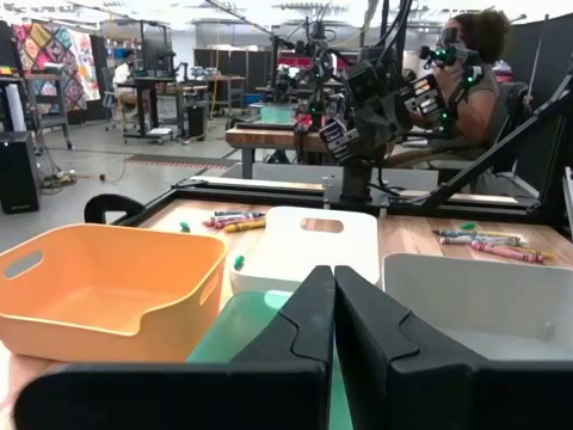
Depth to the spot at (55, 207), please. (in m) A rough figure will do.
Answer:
3.25
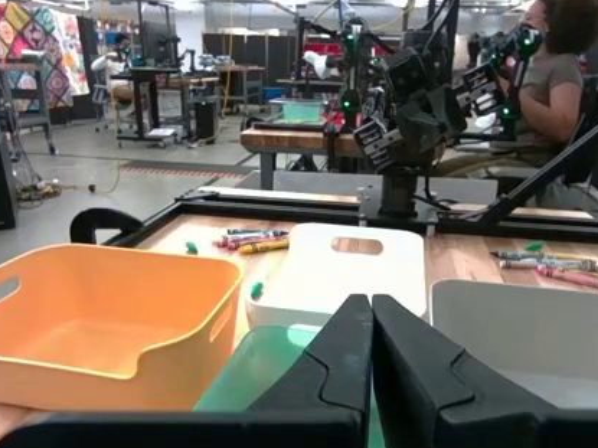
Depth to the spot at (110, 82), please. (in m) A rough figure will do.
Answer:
5.39
